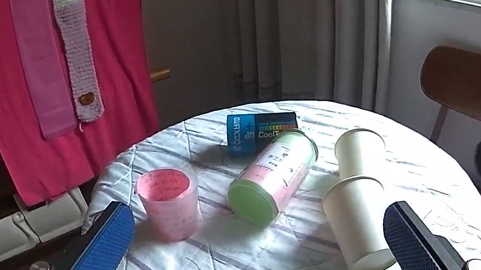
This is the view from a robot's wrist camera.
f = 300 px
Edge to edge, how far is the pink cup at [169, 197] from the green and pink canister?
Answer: 3.6 centimetres
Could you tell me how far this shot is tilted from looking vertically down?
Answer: 60 deg
